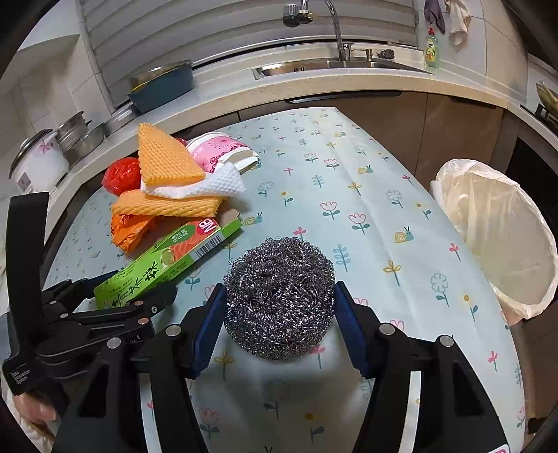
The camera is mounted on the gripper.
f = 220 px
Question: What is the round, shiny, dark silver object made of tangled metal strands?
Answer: It is a steel wool scouring ball.

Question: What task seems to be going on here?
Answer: The gripper seems to be picking up or placing a metal scrubber on the table.

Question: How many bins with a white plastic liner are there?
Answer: There is one bin with a white plastic liner.

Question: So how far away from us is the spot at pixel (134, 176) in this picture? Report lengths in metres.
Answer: 0.208 m

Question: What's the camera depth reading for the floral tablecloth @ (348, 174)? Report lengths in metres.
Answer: 0.222 m

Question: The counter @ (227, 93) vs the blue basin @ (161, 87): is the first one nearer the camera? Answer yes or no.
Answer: yes

